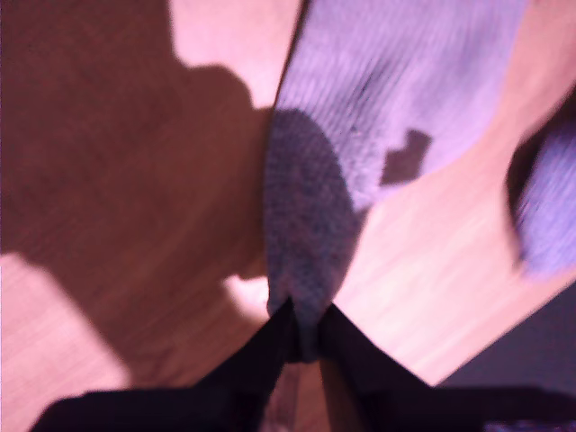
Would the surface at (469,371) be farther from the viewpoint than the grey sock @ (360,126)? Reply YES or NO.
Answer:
YES.
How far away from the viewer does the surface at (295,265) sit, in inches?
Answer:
Approximately 5.3 in.
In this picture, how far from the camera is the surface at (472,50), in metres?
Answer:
0.140 m or so.
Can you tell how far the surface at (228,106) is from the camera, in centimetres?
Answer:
Its depth is about 13.8 cm.
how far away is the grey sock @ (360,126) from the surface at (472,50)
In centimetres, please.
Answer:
4.6 cm
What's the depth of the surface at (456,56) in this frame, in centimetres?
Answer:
Approximately 13.9 cm.
